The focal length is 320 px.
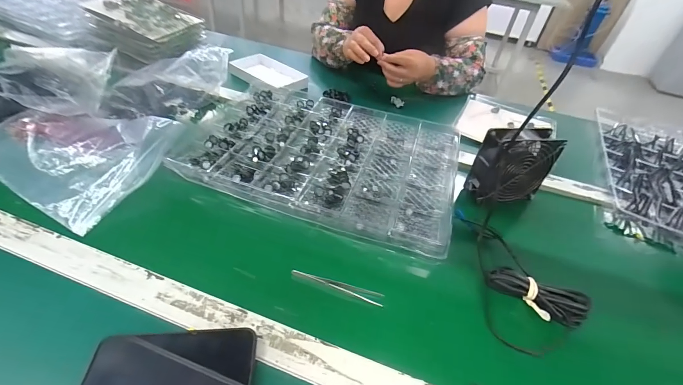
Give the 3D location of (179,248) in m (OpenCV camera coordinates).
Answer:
(-0.279, 0.096, 0.554)

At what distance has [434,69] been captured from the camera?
0.747 meters

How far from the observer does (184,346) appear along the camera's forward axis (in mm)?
335

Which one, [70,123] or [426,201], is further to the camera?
[70,123]

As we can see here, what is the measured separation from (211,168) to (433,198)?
0.353 meters

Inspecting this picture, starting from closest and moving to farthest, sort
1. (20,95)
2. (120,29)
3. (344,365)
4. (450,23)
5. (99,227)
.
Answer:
(344,365)
(99,227)
(20,95)
(120,29)
(450,23)

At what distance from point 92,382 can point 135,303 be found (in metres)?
0.077

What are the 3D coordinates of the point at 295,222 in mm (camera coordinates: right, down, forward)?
(-67, 43, 467)

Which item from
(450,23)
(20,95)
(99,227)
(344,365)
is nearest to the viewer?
(344,365)

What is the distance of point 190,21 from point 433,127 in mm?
683

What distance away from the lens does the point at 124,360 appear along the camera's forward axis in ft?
0.996

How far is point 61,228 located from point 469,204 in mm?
597

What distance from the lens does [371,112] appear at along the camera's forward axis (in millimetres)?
683

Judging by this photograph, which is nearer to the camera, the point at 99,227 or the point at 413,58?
the point at 99,227

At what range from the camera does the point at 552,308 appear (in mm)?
382

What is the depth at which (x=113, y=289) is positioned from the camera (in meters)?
0.361

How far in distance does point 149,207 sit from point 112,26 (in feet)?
1.649

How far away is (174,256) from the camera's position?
21.89 inches

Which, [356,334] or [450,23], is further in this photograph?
[450,23]

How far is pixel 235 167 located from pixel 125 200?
0.158m

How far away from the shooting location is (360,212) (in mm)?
475

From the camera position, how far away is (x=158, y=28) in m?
0.760

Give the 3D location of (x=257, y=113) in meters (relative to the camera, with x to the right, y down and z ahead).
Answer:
(-0.165, -0.154, 0.628)
